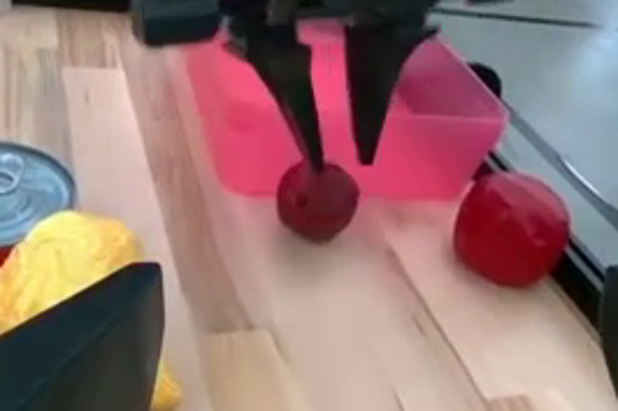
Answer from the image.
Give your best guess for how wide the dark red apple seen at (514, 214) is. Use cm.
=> 6.1 cm
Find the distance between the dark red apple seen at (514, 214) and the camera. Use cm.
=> 41.7 cm
